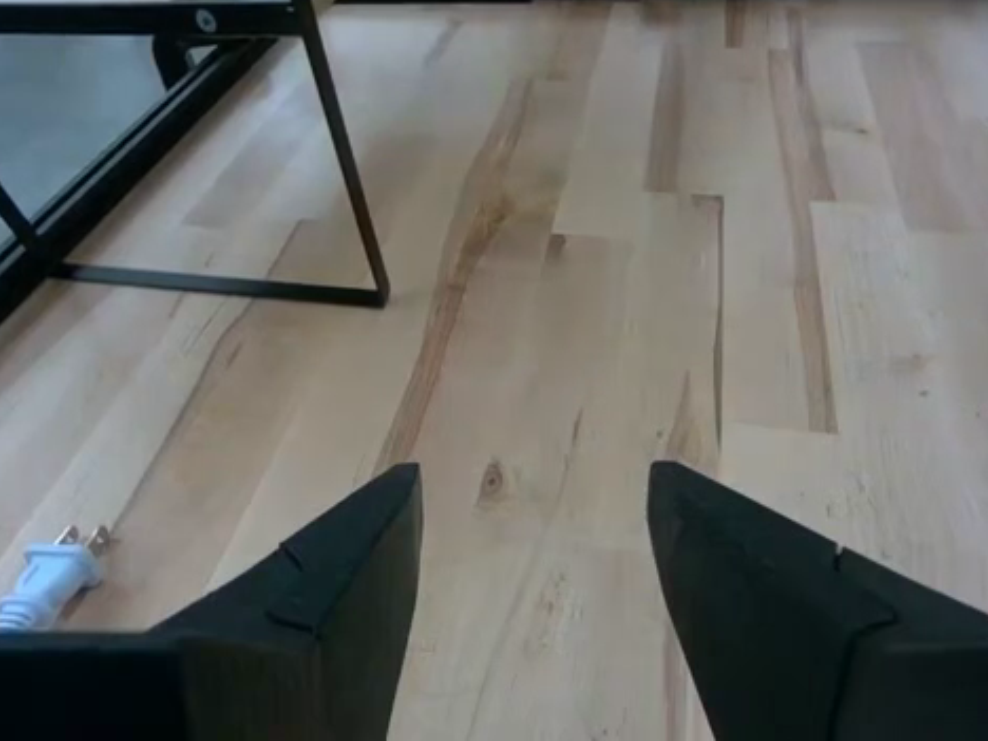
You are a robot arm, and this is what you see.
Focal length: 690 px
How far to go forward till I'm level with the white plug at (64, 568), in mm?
100
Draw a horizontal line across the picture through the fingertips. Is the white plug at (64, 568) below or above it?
below
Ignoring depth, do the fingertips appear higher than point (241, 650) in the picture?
yes
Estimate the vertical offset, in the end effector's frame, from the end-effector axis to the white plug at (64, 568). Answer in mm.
down 90
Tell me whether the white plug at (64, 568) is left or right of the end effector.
left
